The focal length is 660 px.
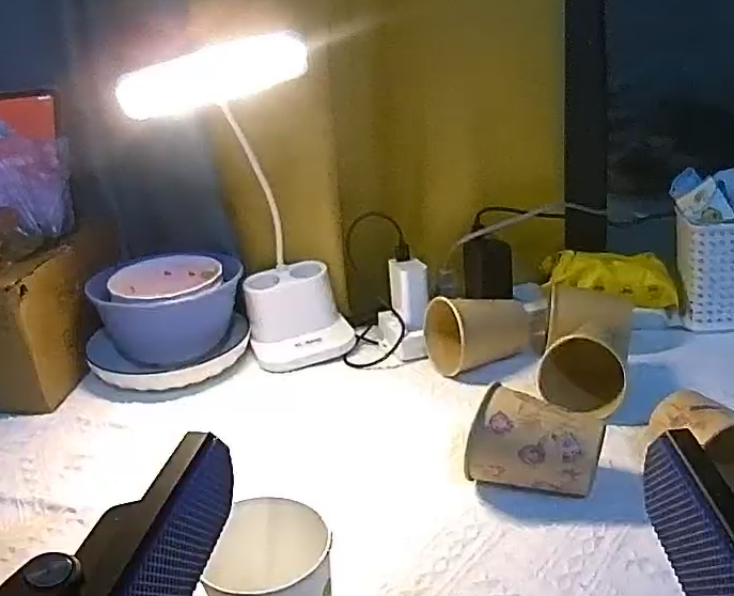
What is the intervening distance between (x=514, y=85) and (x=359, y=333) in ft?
1.001

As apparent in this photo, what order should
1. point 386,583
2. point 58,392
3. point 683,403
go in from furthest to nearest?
point 58,392
point 683,403
point 386,583

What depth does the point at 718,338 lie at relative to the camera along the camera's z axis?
1.958ft

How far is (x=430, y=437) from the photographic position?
1.698ft

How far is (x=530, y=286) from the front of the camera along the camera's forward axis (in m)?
0.713

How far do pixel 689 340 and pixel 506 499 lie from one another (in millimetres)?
298

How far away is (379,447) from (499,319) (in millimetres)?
175

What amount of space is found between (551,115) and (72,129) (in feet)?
1.736

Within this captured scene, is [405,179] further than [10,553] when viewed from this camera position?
Yes

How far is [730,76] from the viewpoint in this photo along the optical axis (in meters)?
0.733

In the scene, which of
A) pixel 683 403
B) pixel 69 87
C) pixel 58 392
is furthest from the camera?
pixel 69 87

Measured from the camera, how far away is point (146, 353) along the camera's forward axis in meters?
0.625

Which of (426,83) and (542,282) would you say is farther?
(542,282)

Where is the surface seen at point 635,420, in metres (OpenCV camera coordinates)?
(0.214, 0.101, 0.493)

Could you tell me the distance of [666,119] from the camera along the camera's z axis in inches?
28.79

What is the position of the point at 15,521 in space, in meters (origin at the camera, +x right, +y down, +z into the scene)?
(-0.268, 0.170, 0.427)

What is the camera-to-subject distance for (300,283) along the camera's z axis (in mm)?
674

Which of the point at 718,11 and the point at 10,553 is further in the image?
the point at 718,11

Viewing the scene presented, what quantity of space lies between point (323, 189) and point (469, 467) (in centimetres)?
34.5

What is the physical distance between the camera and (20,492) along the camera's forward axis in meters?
0.460

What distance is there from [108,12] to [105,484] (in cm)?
47.5

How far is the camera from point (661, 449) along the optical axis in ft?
0.351

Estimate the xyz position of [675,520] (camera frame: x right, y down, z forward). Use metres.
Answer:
(0.051, 0.038, 0.097)
